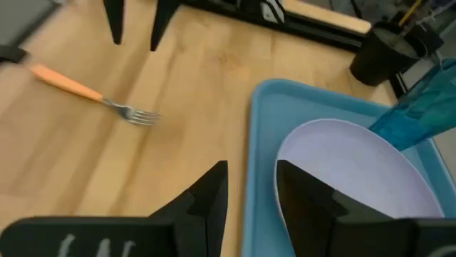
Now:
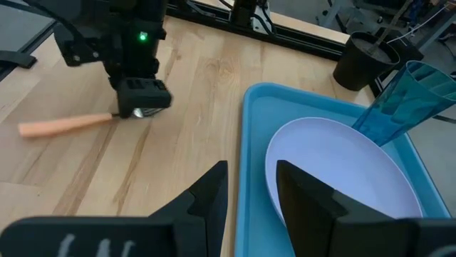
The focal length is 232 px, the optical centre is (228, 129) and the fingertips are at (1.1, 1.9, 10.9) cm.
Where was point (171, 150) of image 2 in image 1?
[174, 153]
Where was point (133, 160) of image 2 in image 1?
[133, 164]
